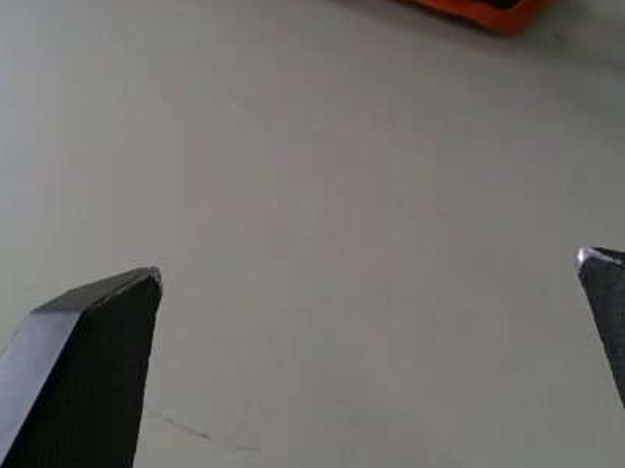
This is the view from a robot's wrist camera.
Question: what is distance of point (x=71, y=352) to the camera
Answer: 2.7 inches.

Question: depth from camera for point (x=176, y=437)
Answer: 5.4 inches.

Question: Give the depth of point (x=27, y=326) relative to the camera.
Answer: 2.9 inches.

Question: Tell me the distance from the viewpoint to point (x=299, y=465).
Answer: 5.3 inches.

